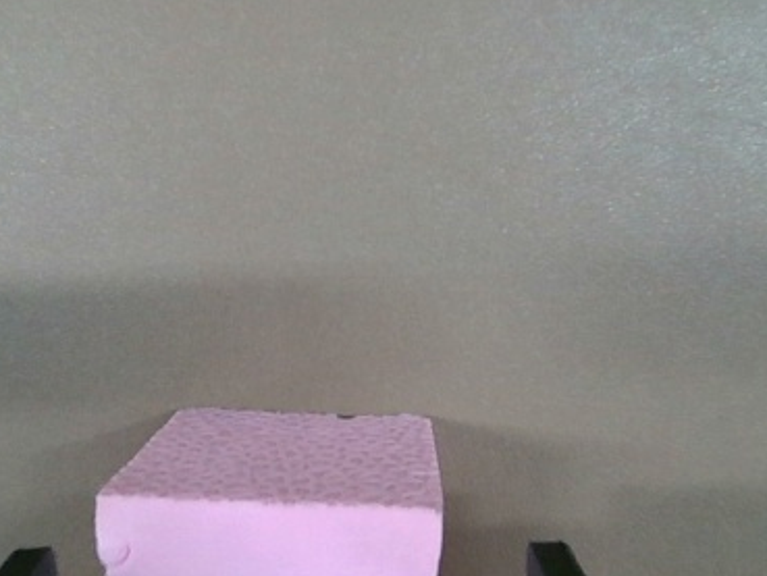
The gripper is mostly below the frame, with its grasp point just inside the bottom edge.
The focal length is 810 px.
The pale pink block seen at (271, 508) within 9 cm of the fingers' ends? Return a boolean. true
